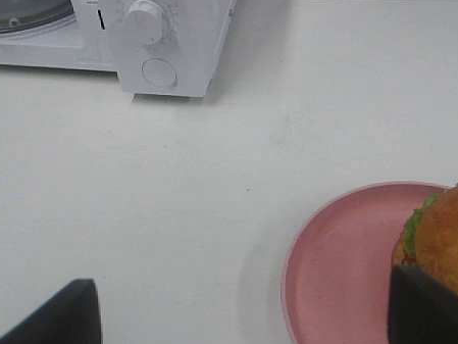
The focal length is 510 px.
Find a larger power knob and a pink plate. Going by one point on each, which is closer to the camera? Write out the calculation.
Larger power knob: at (147, 23), depth ≈ 46.1 cm
Pink plate: at (337, 274), depth ≈ 39.8 cm
Depths: 39.8 < 46.1
Closer: pink plate
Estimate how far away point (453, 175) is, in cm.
47.1
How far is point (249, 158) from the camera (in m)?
0.49
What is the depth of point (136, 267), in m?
0.41
